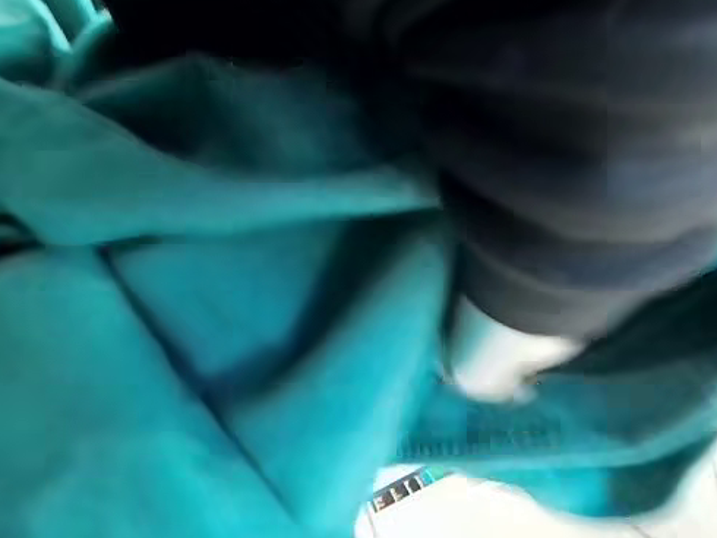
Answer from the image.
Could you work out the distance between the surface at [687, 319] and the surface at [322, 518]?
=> It comes to 0.092 meters.
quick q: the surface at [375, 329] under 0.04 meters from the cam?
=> no
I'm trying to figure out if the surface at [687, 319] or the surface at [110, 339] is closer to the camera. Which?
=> The surface at [110, 339] sits closer.
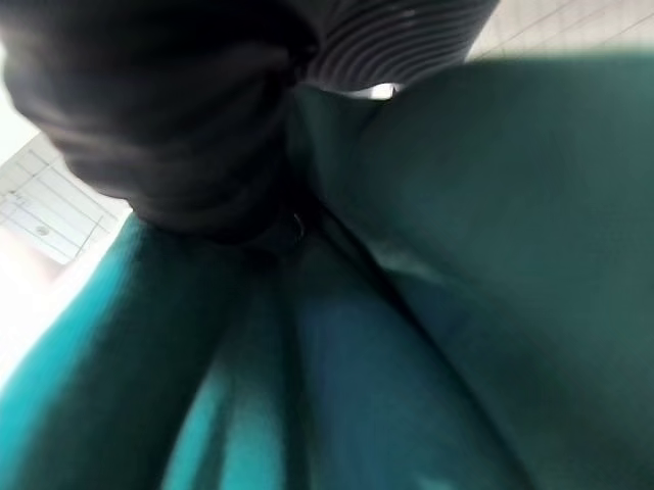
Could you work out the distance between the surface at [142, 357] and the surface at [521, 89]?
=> It comes to 0.079 meters.
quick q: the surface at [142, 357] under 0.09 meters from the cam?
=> yes
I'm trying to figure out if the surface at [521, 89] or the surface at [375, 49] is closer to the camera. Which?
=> The surface at [521, 89] sits closer.
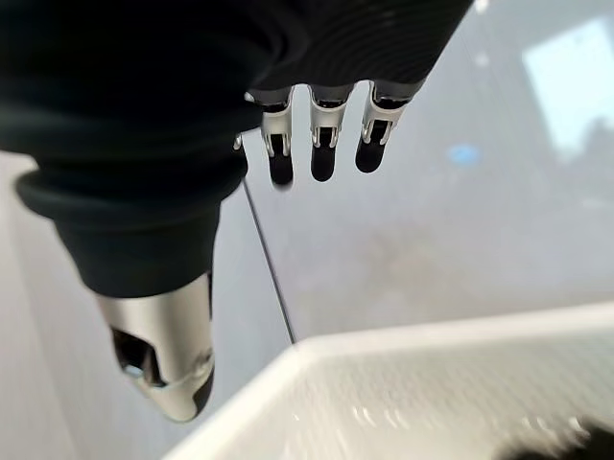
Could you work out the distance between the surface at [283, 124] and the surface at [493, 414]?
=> It comes to 0.249 meters.
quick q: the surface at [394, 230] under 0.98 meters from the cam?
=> yes
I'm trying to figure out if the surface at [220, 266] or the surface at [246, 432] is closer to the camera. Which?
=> The surface at [246, 432] sits closer.
